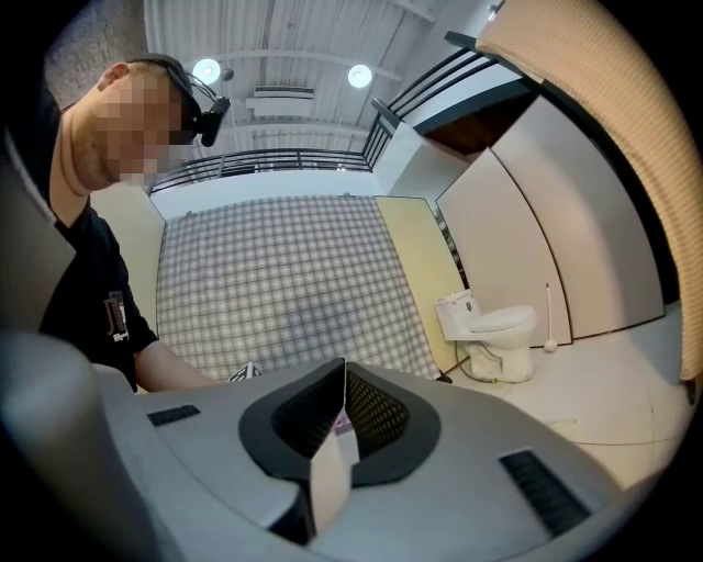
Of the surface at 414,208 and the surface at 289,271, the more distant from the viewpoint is the surface at 414,208.
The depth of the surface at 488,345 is 89 centimeters.
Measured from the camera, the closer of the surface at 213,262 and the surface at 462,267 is the surface at 213,262.
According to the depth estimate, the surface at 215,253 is 99 centimeters from the camera.
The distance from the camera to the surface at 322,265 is 117 centimeters.
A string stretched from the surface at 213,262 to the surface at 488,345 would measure 198 centimeters.
